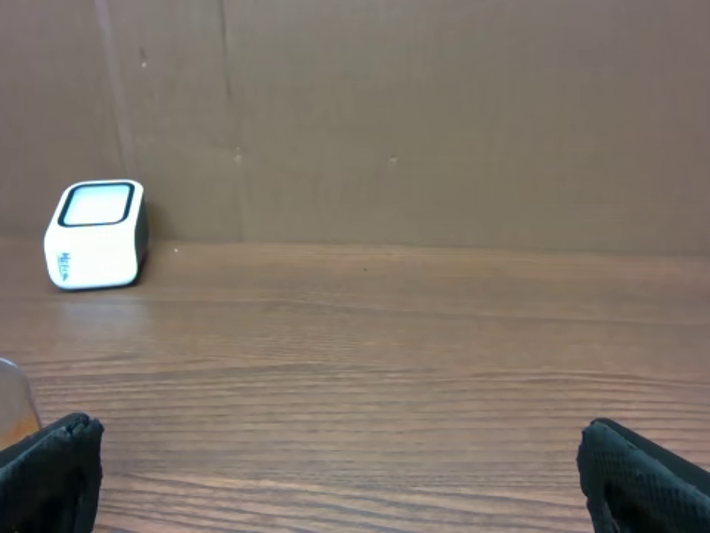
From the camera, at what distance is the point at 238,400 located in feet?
1.196

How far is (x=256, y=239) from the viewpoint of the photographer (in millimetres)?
643

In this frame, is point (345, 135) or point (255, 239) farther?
point (255, 239)

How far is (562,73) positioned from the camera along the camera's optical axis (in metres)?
0.529

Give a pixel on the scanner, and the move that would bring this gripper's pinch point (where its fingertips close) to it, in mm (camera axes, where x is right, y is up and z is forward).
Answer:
[99, 234], offset (-266, 68, 403)

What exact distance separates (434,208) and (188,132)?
31.8cm

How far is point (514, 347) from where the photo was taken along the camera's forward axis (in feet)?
1.411

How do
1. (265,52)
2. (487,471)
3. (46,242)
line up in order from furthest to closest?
(265,52), (46,242), (487,471)

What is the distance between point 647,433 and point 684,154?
1.240ft

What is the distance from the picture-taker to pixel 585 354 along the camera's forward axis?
422mm

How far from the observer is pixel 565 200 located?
593 millimetres

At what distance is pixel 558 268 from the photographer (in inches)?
22.66

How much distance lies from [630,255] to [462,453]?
1.406ft

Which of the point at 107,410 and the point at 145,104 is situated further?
the point at 145,104

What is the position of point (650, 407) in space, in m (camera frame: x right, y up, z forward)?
(0.223, -0.107, 0.362)

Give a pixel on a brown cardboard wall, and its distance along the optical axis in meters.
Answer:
(444, 120), 0.560 meters

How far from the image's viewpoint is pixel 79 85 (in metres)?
0.566

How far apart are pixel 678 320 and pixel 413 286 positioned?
264 millimetres

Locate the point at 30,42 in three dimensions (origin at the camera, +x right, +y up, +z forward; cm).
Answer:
(-37.7, 26.1, 54.8)
